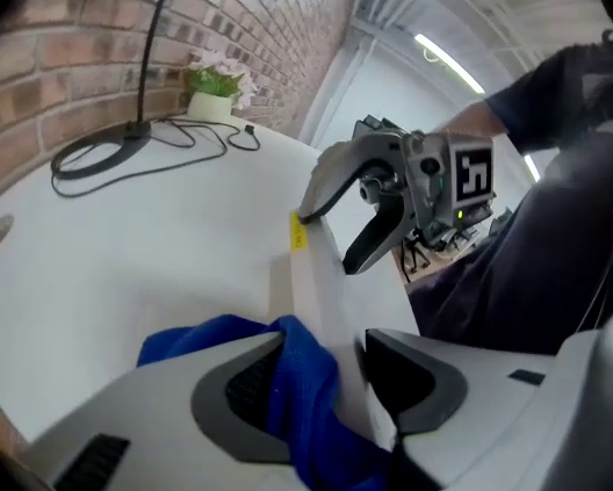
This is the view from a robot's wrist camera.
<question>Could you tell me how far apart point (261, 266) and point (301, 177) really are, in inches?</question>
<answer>Best guess: 10.2 inches.</answer>
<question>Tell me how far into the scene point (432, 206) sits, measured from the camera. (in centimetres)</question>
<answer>I'd say 15.2 centimetres.</answer>
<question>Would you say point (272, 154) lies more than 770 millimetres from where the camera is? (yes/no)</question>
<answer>No.</answer>
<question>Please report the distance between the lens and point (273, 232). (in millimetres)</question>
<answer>Point (273, 232) sits about 212 millimetres away.</answer>
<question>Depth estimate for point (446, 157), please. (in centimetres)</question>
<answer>About 11.3 centimetres.</answer>
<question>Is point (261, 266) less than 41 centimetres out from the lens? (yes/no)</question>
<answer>Yes.</answer>
